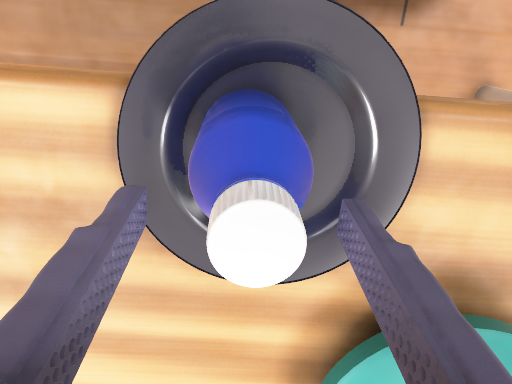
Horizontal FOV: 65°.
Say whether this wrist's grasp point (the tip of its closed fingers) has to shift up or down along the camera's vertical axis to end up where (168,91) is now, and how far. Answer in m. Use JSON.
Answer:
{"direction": "up", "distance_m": 0.061}

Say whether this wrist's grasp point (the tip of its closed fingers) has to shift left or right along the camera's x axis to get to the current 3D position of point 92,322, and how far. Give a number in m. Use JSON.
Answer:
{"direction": "left", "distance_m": 0.038}

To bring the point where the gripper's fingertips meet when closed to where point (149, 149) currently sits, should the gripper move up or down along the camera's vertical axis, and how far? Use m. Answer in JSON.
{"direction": "up", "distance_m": 0.031}

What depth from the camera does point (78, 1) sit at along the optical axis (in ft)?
2.837

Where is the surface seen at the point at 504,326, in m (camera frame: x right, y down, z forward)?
(0.160, 0.087, 0.257)

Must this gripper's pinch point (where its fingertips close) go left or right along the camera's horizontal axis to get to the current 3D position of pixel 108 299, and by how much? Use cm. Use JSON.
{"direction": "left", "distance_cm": 3.9}

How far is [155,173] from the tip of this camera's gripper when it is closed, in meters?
0.081

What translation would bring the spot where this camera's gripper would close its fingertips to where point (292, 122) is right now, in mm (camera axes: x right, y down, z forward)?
(20, -37, 3)

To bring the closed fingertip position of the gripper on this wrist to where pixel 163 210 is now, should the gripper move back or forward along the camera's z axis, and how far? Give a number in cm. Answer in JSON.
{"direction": "forward", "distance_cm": 6.7}

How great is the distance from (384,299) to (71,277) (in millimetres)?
86

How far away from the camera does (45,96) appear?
0.223 m

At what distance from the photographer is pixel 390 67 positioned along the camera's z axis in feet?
0.685

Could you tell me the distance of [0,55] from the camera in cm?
89.9

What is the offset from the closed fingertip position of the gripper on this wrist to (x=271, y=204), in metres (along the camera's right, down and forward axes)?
(0.009, -0.004, -0.063)

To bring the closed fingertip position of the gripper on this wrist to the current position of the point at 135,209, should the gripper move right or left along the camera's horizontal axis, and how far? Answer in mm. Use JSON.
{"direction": "left", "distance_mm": 39}

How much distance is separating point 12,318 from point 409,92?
0.664 feet

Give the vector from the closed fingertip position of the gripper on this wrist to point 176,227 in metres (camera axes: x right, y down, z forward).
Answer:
(-0.043, 0.014, 0.072)

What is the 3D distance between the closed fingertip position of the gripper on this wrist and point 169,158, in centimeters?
7.8

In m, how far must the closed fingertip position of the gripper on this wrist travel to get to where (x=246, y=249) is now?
0.059
